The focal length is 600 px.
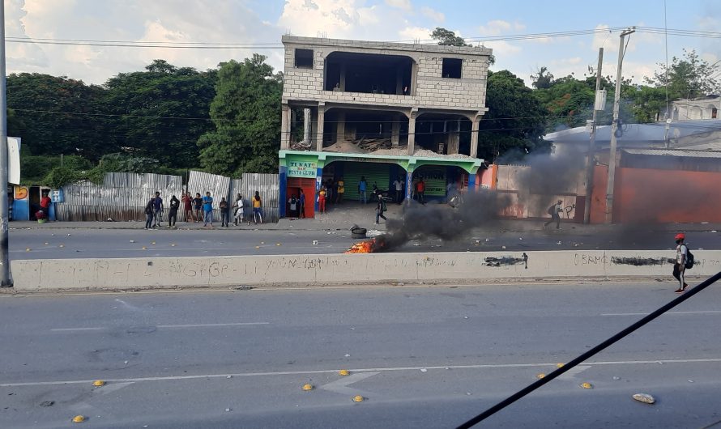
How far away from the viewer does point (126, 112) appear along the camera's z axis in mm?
42125

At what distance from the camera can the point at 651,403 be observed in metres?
7.07

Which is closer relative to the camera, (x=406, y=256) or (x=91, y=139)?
(x=406, y=256)

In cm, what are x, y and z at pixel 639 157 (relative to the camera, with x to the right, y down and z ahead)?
(1384, -283, 2966)

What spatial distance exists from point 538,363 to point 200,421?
4.71 meters

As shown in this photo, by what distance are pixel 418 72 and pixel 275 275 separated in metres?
19.8

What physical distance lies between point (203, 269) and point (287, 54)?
753 inches

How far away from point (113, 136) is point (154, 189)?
16.8 metres

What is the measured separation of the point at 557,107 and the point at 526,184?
31.2 m

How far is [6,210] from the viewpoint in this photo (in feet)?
42.1

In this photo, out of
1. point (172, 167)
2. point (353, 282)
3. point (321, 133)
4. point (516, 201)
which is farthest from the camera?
point (172, 167)

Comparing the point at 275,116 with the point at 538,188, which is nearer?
the point at 538,188

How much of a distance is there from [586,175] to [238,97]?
2085 cm

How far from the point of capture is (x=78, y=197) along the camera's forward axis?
27.5 m

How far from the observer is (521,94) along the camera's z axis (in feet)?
117

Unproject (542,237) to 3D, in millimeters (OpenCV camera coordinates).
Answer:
(6834, 868, 22469)

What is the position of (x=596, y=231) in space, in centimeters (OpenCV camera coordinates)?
(888, 62, 2248)

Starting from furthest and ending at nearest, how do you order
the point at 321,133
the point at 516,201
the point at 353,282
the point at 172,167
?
1. the point at 172,167
2. the point at 321,133
3. the point at 516,201
4. the point at 353,282

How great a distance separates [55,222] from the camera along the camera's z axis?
26.6 metres

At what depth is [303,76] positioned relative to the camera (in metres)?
30.0

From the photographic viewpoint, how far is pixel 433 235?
745 inches

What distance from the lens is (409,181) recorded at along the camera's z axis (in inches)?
1242

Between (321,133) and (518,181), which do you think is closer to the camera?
(518,181)
